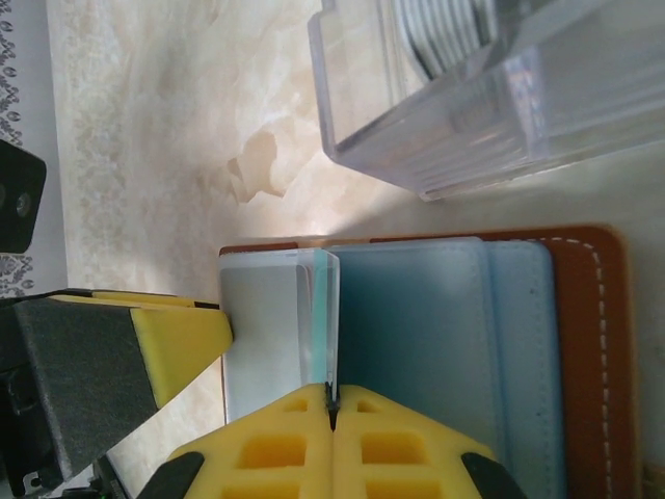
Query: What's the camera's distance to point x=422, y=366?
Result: 9.9 centimetres
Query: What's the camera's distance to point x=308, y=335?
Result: 13.2 centimetres
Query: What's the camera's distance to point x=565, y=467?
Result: 8.0 centimetres
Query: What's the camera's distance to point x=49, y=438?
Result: 13.2 centimetres
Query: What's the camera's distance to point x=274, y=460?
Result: 7.1 centimetres
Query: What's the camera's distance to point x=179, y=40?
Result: 21.6 centimetres
